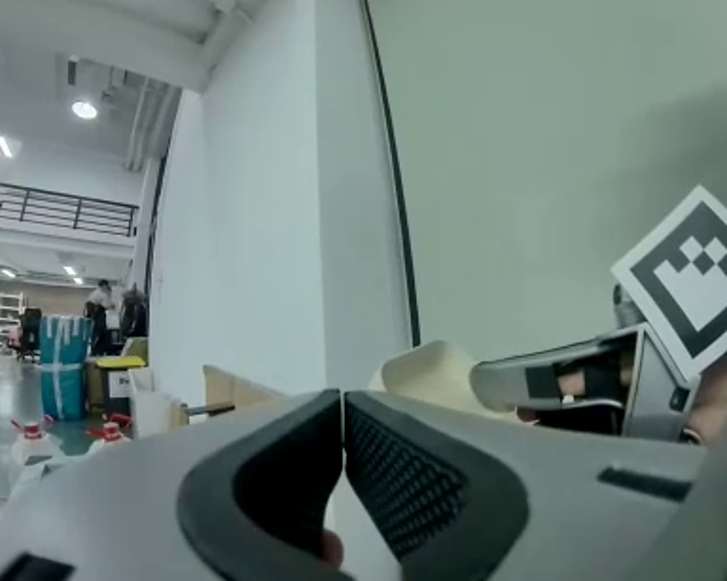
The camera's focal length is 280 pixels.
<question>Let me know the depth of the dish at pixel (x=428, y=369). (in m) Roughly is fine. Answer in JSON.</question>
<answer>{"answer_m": 0.23}</answer>
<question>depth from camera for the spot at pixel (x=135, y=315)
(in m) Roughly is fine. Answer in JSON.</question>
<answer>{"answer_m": 3.39}</answer>
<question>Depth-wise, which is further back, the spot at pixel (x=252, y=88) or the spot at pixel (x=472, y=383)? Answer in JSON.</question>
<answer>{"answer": "spot at pixel (x=252, y=88)"}</answer>
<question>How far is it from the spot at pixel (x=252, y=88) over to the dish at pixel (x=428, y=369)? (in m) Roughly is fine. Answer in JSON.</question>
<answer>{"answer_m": 1.17}</answer>
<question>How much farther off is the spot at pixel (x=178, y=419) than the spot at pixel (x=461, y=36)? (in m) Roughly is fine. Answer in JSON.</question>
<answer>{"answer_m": 0.65}</answer>
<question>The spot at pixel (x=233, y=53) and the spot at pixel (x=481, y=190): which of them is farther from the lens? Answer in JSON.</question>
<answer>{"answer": "spot at pixel (x=233, y=53)"}</answer>
